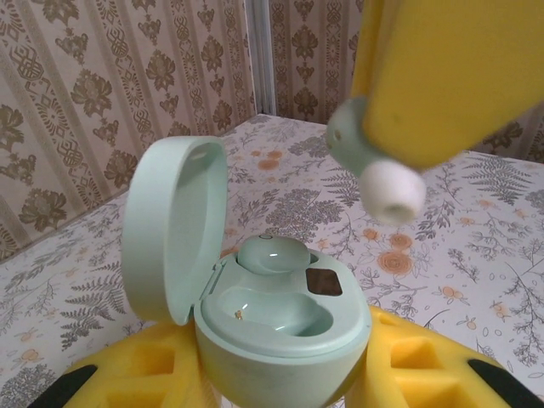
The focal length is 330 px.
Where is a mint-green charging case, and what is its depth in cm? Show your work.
Position in the image: (282, 343)
Edges: (132, 180), (343, 392)
Size in pixels = √((343 − 132)² + (392 − 180)²) = 299 px
Physical size ≈ 5.6 cm
Distance from the camera = focal length × physical size ÷ size in pixels = 330 × 5.6 ÷ 299 = 6.2 cm
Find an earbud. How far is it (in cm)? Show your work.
Position in the image: (265, 254)
Edges: (238, 254), (309, 254)
Size in pixels = 309 − 238 = 71 px
Physical size ≈ 2.0 cm
Distance from the camera = focal length × physical size ÷ size in pixels = 330 × 2.0 ÷ 71 = 9.3 cm
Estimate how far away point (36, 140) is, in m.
0.475
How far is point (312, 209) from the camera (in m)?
0.496
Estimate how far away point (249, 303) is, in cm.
7.7
